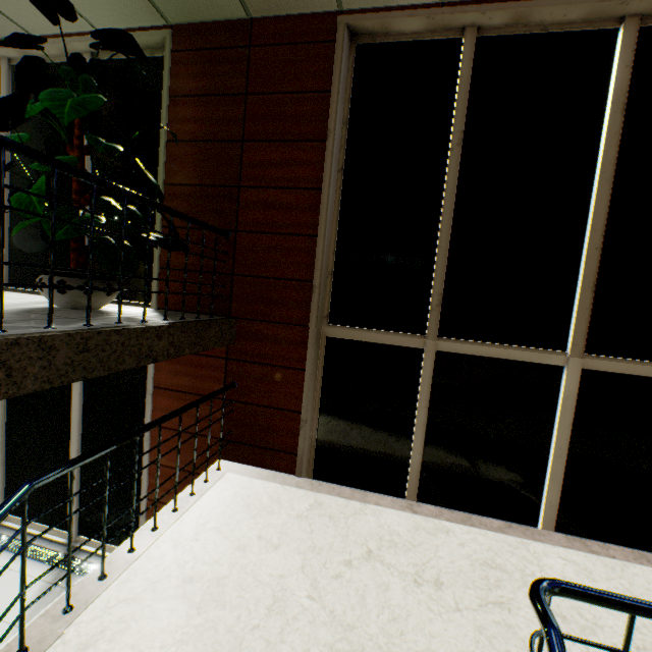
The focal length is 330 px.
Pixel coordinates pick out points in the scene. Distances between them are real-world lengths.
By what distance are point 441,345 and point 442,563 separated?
196cm

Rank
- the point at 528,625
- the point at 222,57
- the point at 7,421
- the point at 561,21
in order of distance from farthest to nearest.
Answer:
the point at 7,421, the point at 222,57, the point at 561,21, the point at 528,625

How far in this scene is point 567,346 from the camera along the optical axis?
3279mm

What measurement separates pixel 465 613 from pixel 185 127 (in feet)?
17.4

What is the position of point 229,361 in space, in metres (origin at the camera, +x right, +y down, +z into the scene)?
(-1.15, 0.42, 3.90)

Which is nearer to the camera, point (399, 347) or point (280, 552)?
point (280, 552)

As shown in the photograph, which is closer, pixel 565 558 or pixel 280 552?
pixel 280 552

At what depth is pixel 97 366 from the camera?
207cm

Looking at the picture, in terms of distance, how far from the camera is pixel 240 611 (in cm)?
214

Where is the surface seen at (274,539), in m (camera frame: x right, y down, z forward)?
(-0.44, 1.83, 2.79)

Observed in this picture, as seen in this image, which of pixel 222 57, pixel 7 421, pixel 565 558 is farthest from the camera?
pixel 7 421

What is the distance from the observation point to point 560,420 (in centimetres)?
329

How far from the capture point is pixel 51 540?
15.3ft

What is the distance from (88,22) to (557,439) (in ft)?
23.1

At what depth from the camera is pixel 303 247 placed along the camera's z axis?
3619 millimetres

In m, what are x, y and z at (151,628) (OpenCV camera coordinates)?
(-1.06, 1.84, 1.98)

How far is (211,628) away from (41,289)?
9.90ft

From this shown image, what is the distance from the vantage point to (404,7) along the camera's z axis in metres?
3.25

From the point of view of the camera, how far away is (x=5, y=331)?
1707mm

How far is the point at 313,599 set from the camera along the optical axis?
89.6 inches

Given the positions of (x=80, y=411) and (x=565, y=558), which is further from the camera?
(x=80, y=411)

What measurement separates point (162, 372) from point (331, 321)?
7.34ft

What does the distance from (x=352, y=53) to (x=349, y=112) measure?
0.60m
